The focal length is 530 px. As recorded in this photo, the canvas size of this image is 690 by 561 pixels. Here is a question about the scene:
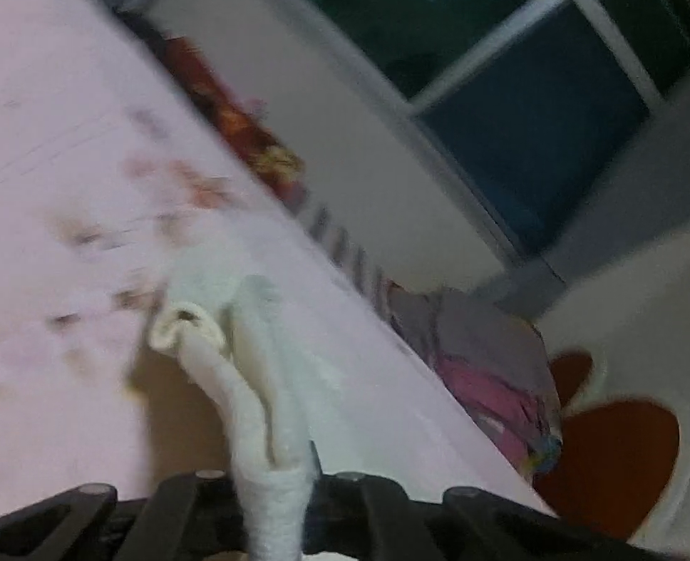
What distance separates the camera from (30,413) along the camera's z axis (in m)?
0.165

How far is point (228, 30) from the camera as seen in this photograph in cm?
179.3

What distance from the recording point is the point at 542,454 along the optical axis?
59.80 inches

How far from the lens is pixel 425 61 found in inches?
74.46

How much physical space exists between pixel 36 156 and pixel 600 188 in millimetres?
2034

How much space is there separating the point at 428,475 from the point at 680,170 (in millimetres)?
1969

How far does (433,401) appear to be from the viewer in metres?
0.556

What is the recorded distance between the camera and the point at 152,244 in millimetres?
308

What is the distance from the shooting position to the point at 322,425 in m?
0.336

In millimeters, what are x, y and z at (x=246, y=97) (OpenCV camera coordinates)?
(-351, -686, 1869)

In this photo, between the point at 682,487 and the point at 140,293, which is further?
the point at 682,487

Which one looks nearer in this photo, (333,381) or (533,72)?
(333,381)

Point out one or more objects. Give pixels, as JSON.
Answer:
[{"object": "window", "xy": [494, 20]}, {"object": "white garment", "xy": [251, 383]}]

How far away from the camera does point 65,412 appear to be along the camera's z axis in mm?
180

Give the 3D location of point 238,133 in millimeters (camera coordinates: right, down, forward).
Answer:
(-266, -380, 1308)

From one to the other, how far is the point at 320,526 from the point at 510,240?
2095mm

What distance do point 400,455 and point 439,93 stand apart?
1.772 m

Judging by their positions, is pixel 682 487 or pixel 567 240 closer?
pixel 682 487
